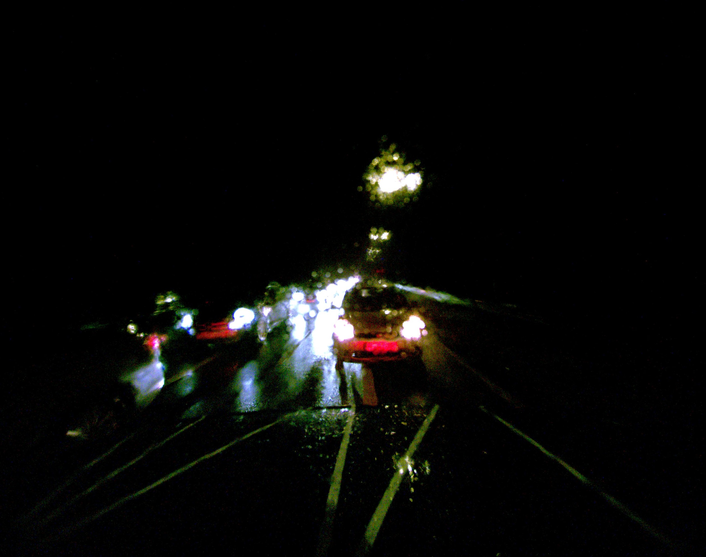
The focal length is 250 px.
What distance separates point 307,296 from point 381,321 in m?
9.68

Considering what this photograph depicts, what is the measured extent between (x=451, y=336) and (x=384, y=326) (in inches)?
129

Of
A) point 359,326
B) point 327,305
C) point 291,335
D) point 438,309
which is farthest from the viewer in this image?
point 327,305

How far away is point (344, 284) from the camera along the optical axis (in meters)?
31.8

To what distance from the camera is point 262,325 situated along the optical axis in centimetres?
651

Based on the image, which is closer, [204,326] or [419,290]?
[204,326]

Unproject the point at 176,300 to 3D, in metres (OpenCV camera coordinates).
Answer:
(-3.98, 0.44, 5.54)

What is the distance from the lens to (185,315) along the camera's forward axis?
5.45 m

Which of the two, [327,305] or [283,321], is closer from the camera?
[283,321]

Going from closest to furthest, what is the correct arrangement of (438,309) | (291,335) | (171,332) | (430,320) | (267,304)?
(171,332)
(267,304)
(291,335)
(430,320)
(438,309)

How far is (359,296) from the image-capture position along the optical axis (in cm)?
567

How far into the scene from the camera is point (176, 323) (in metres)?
5.41

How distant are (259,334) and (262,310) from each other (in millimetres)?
687

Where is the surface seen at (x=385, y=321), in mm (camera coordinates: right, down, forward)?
(571, 739, 4520)

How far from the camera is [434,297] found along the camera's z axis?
472 inches

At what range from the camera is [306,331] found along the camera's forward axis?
8.18 metres

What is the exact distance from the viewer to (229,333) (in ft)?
18.8

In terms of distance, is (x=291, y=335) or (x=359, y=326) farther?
(x=291, y=335)

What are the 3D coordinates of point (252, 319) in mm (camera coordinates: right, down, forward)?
(-2486, 944, 6049)

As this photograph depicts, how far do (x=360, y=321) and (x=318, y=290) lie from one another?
30.6 ft

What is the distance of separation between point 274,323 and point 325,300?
6.52 m

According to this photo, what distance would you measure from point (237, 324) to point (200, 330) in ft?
2.50

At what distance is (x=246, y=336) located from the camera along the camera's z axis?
229 inches
